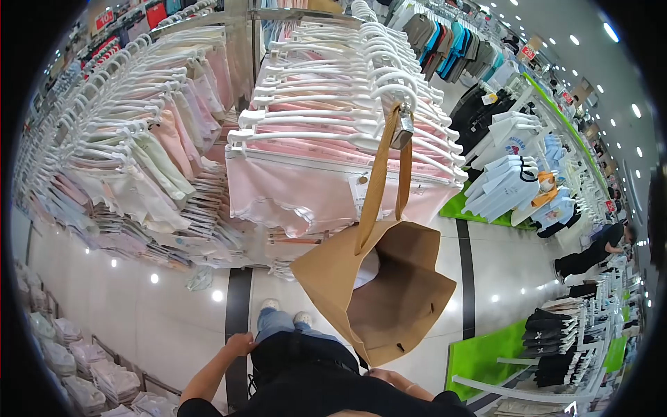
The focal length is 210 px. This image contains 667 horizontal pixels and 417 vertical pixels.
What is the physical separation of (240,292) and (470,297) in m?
1.639

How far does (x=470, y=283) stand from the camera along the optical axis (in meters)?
1.401

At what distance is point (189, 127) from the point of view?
291mm

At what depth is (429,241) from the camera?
10.07 inches

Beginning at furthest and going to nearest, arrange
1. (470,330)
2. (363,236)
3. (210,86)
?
1. (470,330)
2. (210,86)
3. (363,236)

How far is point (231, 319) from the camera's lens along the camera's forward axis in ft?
3.384

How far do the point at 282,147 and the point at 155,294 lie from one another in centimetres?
328.3

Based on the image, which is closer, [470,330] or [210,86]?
[210,86]

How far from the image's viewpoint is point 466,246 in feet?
5.000

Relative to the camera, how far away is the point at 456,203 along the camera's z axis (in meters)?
1.525

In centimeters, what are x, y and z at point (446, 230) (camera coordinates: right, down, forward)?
(88.5, 11.6, 157.3)

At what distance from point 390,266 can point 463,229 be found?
151.2cm

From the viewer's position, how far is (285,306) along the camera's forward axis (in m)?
1.077

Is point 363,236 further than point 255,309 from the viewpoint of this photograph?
No

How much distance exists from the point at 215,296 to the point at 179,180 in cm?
283.2

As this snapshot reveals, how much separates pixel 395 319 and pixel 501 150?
129.2 centimetres

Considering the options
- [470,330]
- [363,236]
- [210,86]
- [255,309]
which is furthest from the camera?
[470,330]

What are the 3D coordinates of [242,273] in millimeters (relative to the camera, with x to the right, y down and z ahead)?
(-582, 356, 1188)

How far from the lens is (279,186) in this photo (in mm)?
254

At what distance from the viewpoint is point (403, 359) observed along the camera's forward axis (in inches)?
52.63

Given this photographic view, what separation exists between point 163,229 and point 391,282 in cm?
47.2

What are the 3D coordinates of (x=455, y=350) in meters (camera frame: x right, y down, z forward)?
(0.845, 0.963, 1.135)
